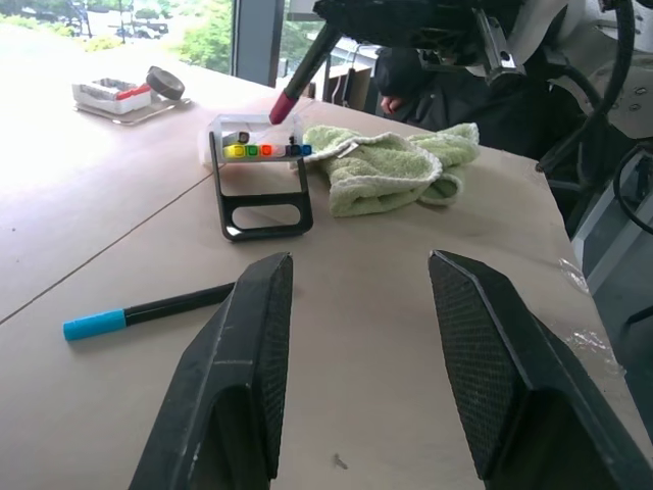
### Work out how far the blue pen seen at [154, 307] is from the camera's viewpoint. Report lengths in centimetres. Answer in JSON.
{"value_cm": 24.2}

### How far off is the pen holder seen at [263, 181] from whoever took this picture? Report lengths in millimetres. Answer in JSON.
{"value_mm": 406}

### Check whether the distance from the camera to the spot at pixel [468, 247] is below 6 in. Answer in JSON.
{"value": false}

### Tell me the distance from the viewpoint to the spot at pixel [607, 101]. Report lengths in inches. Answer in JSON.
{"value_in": 8.9}

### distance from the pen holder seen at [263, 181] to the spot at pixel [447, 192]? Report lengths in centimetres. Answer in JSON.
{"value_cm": 19.9}

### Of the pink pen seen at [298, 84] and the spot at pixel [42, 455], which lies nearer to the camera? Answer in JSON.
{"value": "spot at pixel [42, 455]"}

